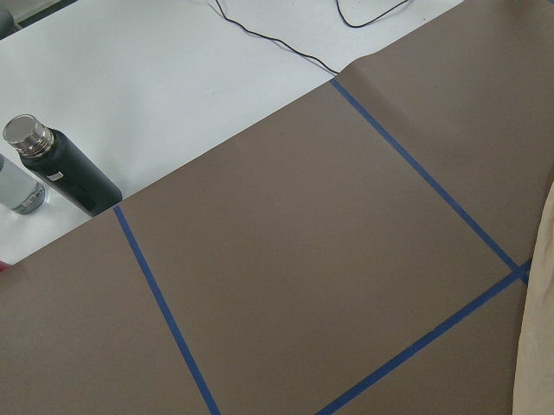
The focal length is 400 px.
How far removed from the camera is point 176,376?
1.633ft

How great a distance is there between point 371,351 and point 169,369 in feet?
0.822

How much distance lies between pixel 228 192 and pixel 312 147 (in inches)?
5.68

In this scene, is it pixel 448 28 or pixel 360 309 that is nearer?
pixel 360 309

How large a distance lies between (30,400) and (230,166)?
408mm

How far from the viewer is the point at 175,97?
2.740 ft

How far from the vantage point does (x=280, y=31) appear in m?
0.880

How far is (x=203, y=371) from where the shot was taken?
19.56 inches

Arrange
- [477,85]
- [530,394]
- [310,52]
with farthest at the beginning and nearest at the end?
[310,52]
[477,85]
[530,394]

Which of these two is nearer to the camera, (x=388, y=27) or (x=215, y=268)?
(x=215, y=268)

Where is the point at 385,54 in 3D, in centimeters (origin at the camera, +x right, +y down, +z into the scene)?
(18.2, -26.1, 67.7)

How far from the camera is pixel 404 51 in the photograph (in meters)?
0.674

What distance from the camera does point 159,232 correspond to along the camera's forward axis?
1.926ft

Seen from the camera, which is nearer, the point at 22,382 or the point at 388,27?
the point at 22,382

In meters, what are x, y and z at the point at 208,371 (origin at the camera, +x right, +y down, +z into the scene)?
(-0.085, 0.199, 0.496)

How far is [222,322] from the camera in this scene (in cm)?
51.9

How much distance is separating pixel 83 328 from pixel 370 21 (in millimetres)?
796

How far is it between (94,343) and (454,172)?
54.3cm

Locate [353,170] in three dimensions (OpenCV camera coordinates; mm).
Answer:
(112, -57, 590)

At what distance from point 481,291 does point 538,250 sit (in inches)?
3.60

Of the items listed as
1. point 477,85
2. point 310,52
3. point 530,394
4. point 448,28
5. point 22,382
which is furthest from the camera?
point 310,52

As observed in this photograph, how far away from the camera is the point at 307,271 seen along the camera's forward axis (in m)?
0.535

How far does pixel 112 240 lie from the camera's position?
1.937 ft
